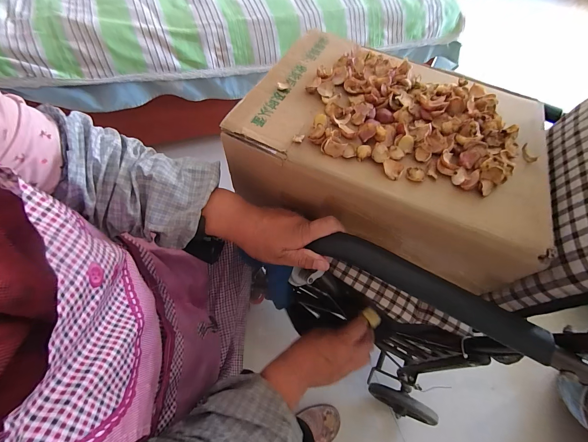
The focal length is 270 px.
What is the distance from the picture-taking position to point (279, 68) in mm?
392

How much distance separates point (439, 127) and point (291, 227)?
0.734 ft

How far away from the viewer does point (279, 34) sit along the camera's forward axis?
2.789 feet

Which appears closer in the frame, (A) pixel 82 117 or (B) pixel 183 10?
(A) pixel 82 117

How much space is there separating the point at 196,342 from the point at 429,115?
1.444 feet

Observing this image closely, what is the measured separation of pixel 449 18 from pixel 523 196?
1021mm

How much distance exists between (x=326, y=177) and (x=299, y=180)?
38mm

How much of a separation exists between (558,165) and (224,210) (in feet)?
1.365

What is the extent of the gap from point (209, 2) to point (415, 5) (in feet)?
2.237

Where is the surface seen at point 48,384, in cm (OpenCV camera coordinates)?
(-14.8, 9.9, 16.5)

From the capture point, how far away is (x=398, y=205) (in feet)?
0.959

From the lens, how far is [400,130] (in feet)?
1.042

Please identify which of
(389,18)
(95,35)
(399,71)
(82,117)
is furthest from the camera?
(389,18)

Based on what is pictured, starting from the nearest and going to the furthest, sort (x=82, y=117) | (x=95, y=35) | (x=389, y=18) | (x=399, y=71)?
(x=82, y=117) < (x=399, y=71) < (x=95, y=35) < (x=389, y=18)

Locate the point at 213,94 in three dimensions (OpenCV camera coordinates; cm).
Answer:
(-26.5, -41.4, 89.6)

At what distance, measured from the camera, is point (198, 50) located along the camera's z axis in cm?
76.8

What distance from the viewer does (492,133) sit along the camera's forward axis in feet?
1.081

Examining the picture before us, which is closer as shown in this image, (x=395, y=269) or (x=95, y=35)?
(x=395, y=269)

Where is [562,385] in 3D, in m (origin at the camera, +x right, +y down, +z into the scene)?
(0.721, 0.442, 0.734)

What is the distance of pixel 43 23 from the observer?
68.3 centimetres

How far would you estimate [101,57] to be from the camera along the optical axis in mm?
704

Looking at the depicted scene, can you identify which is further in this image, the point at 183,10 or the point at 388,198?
the point at 183,10

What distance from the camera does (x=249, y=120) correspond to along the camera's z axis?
0.328 m
